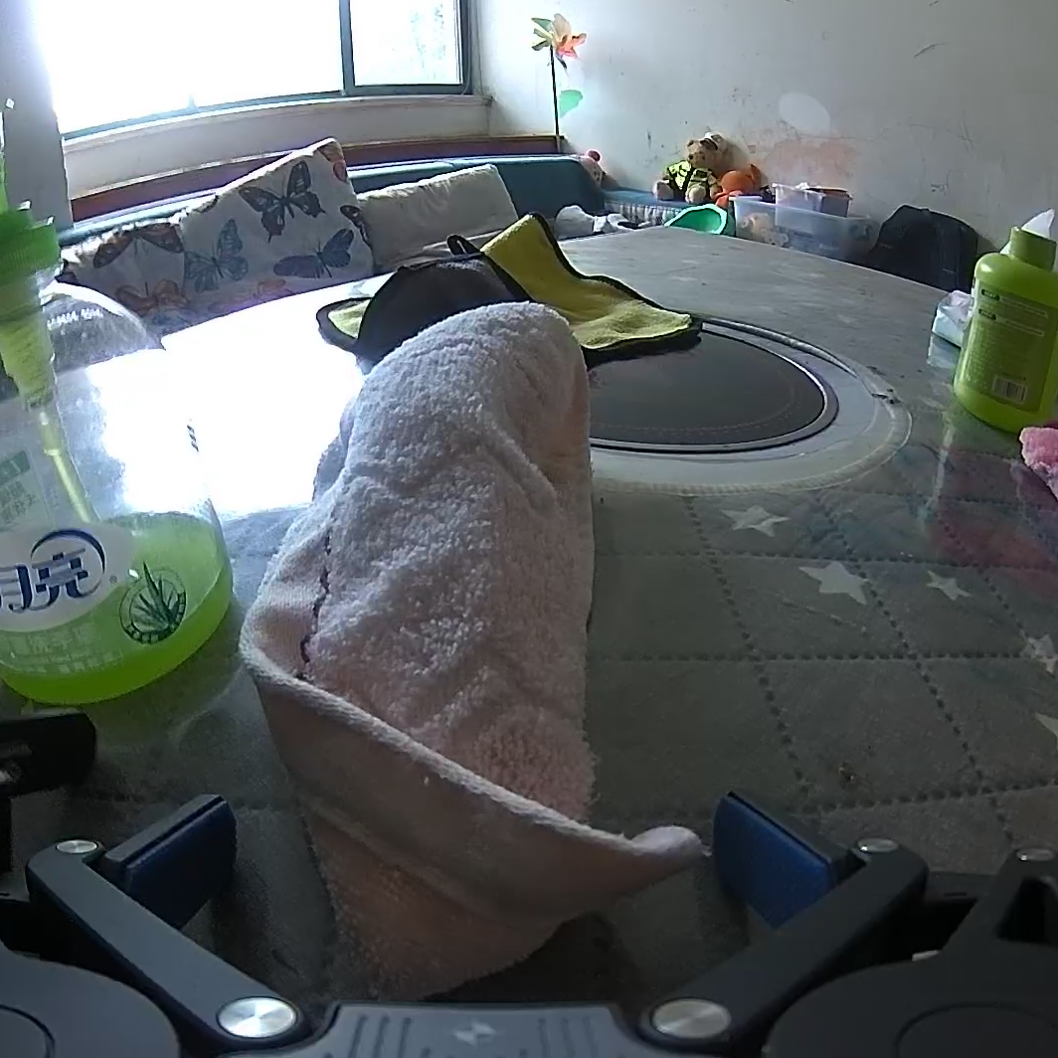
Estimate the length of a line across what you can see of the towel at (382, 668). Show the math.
Real size ≈ 7.1 cm
Edges: (259, 699), (589, 618)
Size in the image = √((589 − 259)² + (699 − 618)²) = 340 px
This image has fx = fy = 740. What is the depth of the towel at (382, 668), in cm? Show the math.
Depth = focal length × real size ÷ size in the image = 740 × 7.1 ÷ 340 = 15.5 cm
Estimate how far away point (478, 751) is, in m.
0.128
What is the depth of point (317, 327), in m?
0.500
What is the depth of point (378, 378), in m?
0.214
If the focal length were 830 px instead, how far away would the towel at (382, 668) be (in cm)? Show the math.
Depth = focal length × real size ÷ size in the image = 830 × 7.1 ÷ 340 = 17.3 cm
